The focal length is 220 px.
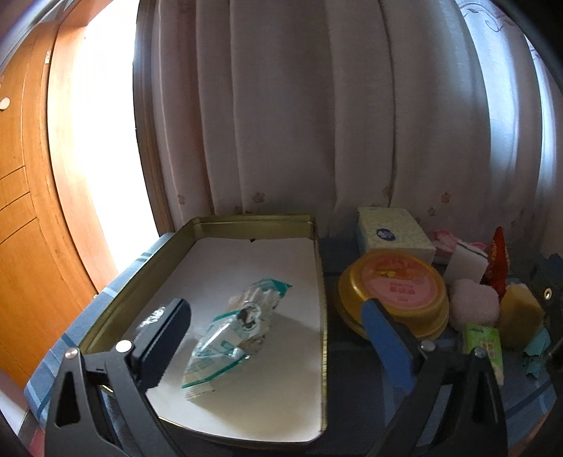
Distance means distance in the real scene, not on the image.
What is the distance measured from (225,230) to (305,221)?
5.02 inches

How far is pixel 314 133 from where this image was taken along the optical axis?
26.8 cm

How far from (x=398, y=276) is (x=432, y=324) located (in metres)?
0.057

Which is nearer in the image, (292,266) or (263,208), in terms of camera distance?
(292,266)

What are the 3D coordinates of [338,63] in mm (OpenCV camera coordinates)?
(82, -232, 202)

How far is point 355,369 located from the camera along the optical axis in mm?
148

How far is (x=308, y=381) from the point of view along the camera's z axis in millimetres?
137

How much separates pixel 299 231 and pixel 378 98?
0.231 m

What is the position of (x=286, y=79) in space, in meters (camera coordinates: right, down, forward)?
(0.013, -0.209, 0.222)

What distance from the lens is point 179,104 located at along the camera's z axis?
246 millimetres

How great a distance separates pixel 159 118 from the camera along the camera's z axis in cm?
32.2

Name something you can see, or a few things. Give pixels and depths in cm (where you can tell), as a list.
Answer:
- pink lid (398, 285): 16.2 cm
- white sponge block (468, 260)
- gold tin tray (246, 220): 33.0 cm
- red ornament (496, 260)
- tissue box (394, 232): 24.1 cm
- yellow sponge (521, 316)

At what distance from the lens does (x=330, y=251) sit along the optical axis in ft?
1.035

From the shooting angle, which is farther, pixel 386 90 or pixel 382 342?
pixel 386 90

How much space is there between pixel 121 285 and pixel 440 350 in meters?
0.354

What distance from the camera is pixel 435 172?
0.256 metres

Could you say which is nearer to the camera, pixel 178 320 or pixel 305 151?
pixel 178 320

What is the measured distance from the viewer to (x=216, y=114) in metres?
0.250
